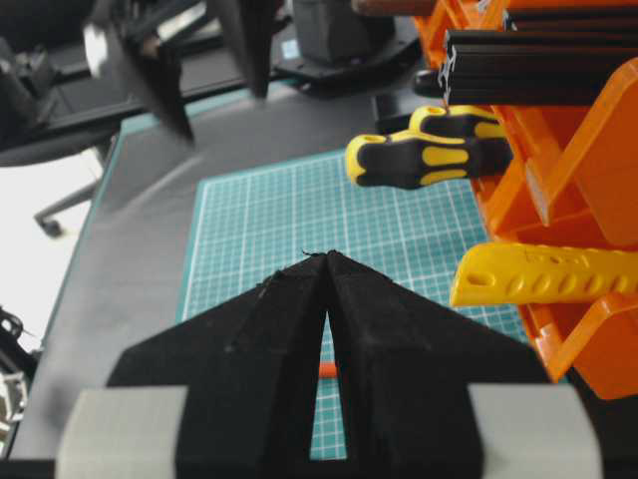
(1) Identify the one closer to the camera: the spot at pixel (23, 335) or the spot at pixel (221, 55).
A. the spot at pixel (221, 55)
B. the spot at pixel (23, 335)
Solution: B. the spot at pixel (23, 335)
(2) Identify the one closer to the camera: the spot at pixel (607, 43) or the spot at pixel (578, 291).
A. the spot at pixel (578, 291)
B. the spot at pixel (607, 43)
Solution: B. the spot at pixel (607, 43)
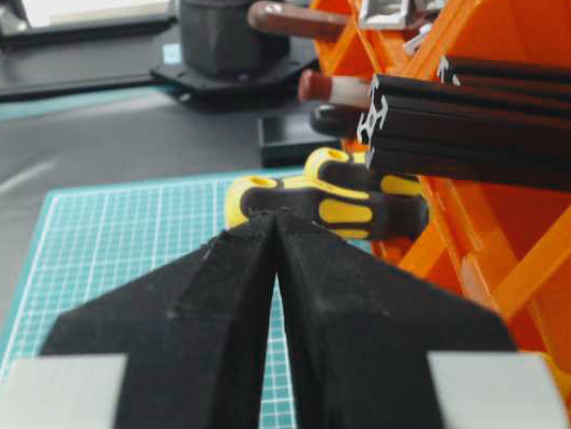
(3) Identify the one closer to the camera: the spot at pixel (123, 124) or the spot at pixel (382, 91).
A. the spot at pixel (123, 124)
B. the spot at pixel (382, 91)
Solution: B. the spot at pixel (382, 91)
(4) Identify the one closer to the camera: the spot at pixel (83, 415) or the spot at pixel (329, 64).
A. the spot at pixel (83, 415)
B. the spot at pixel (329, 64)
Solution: A. the spot at pixel (83, 415)
